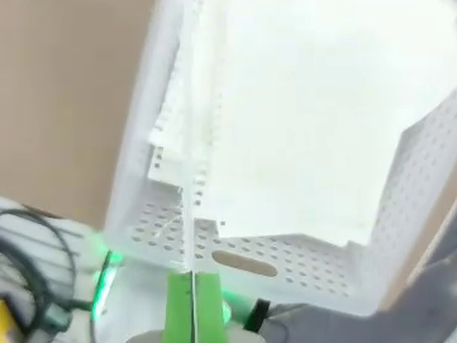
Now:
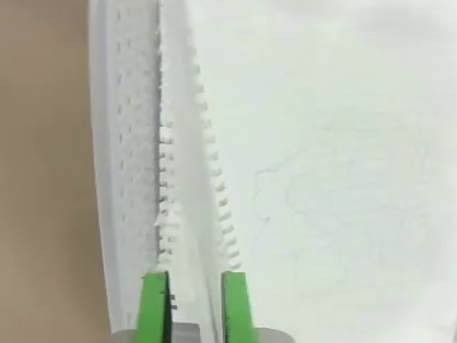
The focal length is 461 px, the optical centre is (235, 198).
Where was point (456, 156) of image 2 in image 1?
[388, 81]
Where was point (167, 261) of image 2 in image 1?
[165, 118]
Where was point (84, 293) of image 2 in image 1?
[87, 142]
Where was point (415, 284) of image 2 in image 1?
[345, 179]
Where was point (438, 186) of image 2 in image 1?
[372, 101]
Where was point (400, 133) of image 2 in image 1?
[350, 55]
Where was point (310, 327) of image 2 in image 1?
[260, 198]
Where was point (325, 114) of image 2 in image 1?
[302, 30]
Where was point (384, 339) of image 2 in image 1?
[314, 226]
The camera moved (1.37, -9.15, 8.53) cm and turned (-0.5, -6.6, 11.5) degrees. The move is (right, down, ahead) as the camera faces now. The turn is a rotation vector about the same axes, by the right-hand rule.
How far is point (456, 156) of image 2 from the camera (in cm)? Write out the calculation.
Same point in image 1: (388, 81)
Lens distortion: too large to triangulate
Depth ≈ 22.2 cm
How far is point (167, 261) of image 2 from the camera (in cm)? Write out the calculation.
Same point in image 1: (165, 118)
Lens distortion: small
With the camera's turn undone = (165, 118) rotated by (0.5, 6.6, -11.5) degrees = (203, 125)
Shift in y = 125 - 261 = -136 px
Pixels from centre = 125 - 198 = -73 px
Depth = (focal length × move down - pixels from centre × move ahead) / shift = (461 × (-9.15) - (-73) × 8.53) / (-136) = (-4218.15 - (-622.69)) / (-136) = -3595.46 / (-136) = 26.4 cm
